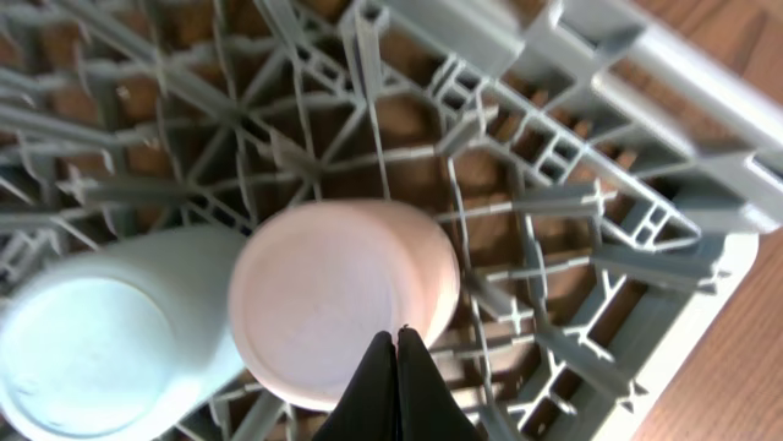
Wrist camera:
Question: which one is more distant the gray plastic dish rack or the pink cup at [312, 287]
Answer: The gray plastic dish rack.

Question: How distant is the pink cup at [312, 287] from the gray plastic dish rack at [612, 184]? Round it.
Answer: 20 cm.

